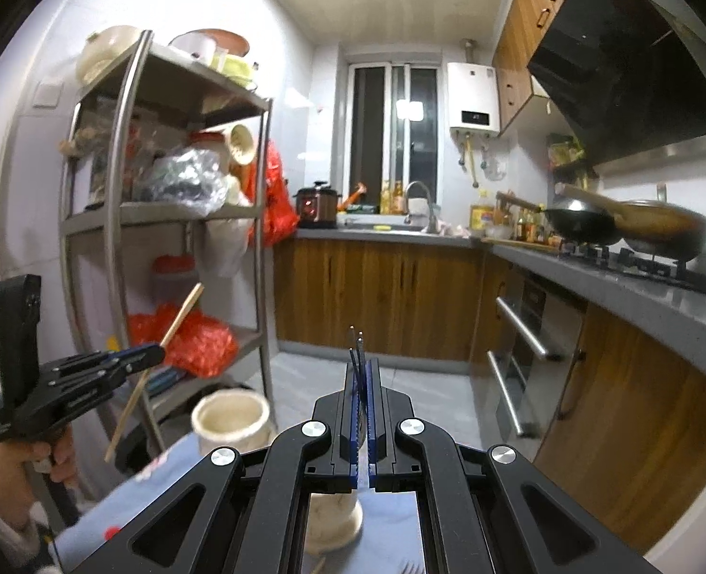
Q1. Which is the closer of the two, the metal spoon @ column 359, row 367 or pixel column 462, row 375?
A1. metal spoon @ column 359, row 367

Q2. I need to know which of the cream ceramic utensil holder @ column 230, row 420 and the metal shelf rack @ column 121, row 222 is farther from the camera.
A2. metal shelf rack

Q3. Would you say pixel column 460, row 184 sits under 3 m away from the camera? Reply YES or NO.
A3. YES

